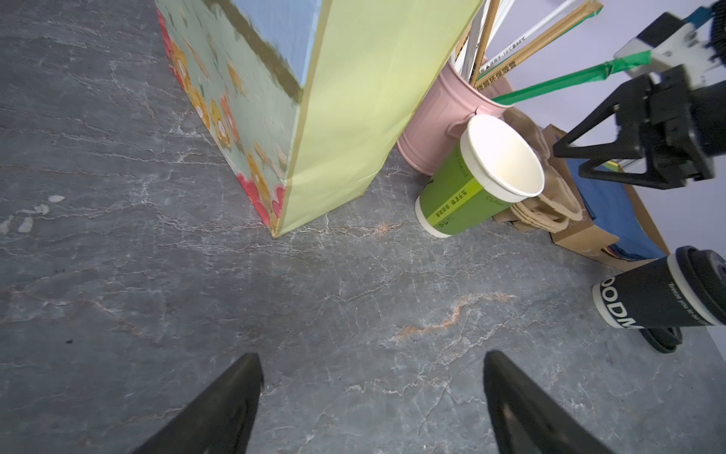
If something struck the blue-topped box at pixel (x=581, y=235) on its right as seen in the photo, would the blue-topped box at pixel (x=581, y=235) move toward the edge or the middle of the frame?
=> the middle
Sideways bump of the takeout coffee at pixel (x=660, y=290) with the gripper: leading edge is left or right, camera view?
=> right
